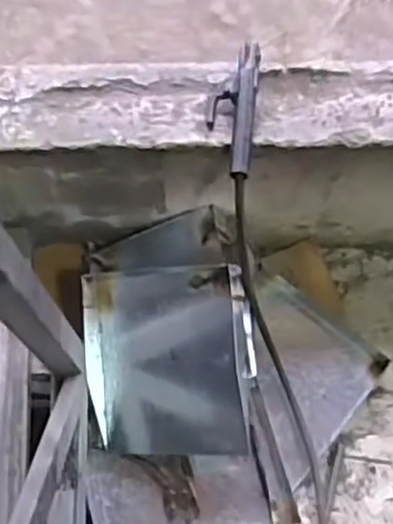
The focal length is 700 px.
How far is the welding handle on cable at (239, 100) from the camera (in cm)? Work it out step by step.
Edges: (247, 42), (235, 178)
Physical size ≈ 19.4 cm
Size in the image = sqrt((247 - 235)^2 + (178 - 42)^2) = 137 px
Depth = focal length * physical size / size in the image = 700 * 19.4 / 137 = 99.1 cm
